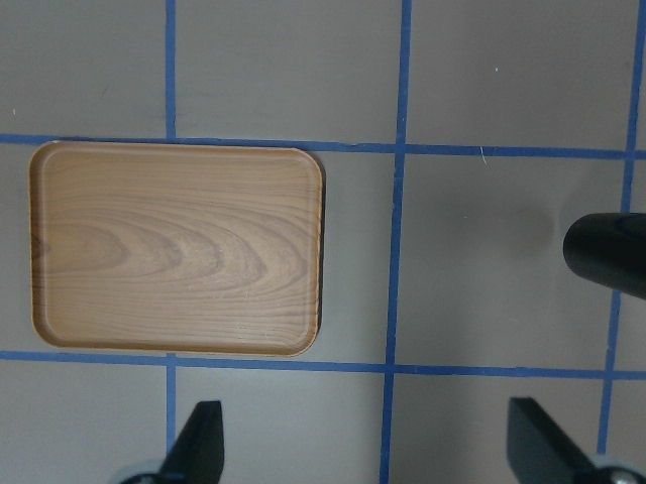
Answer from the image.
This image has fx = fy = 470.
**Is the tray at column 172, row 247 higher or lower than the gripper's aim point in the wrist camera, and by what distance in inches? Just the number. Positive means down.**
-0.5

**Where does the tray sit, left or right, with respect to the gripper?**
left

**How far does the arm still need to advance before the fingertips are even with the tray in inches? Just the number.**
13.8

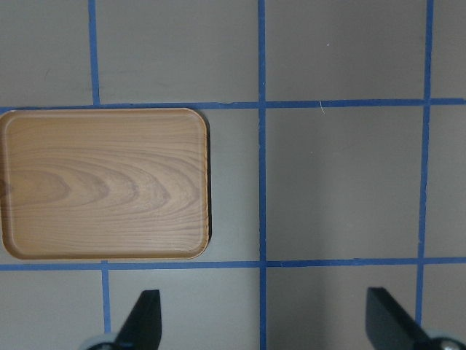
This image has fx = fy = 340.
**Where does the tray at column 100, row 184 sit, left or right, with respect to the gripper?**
left

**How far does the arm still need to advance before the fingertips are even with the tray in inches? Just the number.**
13.7

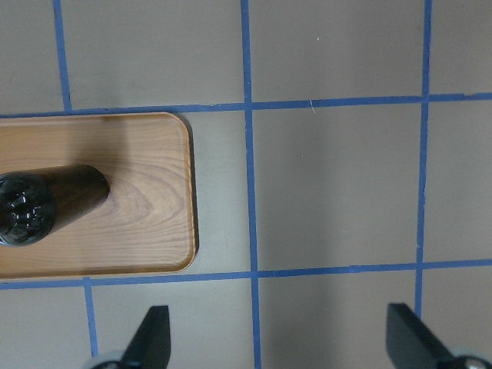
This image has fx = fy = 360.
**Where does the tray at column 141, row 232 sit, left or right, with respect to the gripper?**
left

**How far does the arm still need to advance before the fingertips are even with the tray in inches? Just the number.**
13.5

